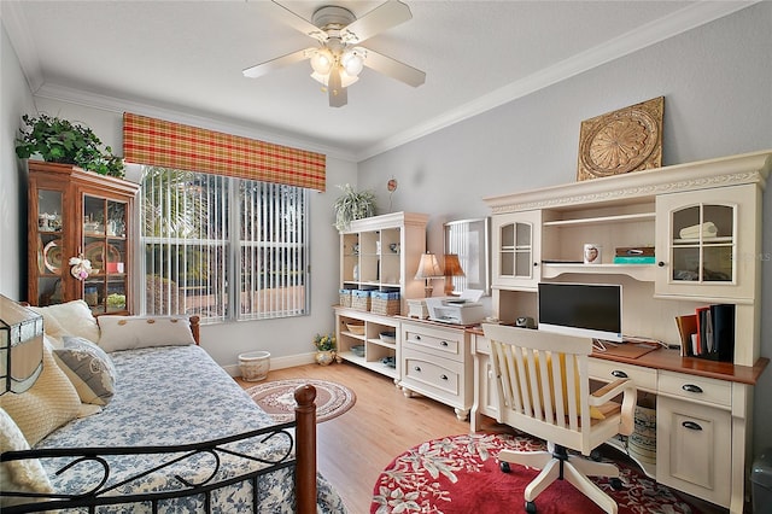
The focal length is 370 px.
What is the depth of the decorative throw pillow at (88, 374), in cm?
170.4
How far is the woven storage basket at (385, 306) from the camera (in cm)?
393.4
